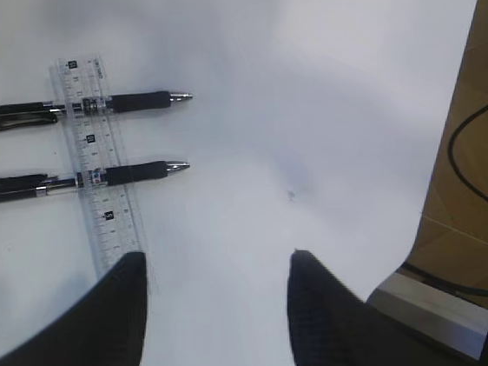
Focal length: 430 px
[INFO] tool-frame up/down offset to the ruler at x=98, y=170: 25 millimeters down
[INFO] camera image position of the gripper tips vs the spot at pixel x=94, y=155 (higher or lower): lower
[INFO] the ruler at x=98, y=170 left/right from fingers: 74 millimeters left
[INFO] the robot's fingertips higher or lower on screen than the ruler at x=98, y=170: lower
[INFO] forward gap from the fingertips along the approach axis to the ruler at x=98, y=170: 151 millimeters
